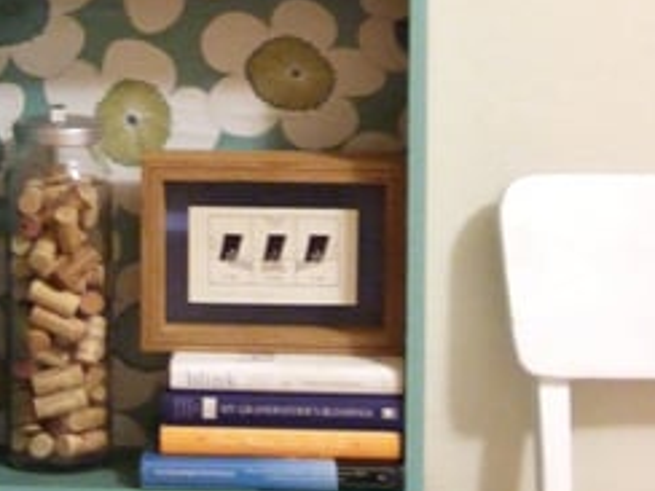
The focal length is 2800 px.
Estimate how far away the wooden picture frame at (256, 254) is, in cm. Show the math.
Opposite edges: (139, 254), (405, 254)
Actual span ≈ 27.5 cm
Span in the image = 405 − 139 = 266 px
Depth = focal length × actual span ÷ span in the image = 2800 × 27.5 ÷ 266 = 289.5 cm
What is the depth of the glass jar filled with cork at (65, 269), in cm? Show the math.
Opposite edges: (61, 113), (59, 469)
Actual span ≈ 36.5 cm
Span in the image = √((61 − 59)² + (469 − 113)²) = 356 px
Depth = focal length × actual span ÷ span in the image = 2800 × 36.5 ÷ 356 = 287.1 cm
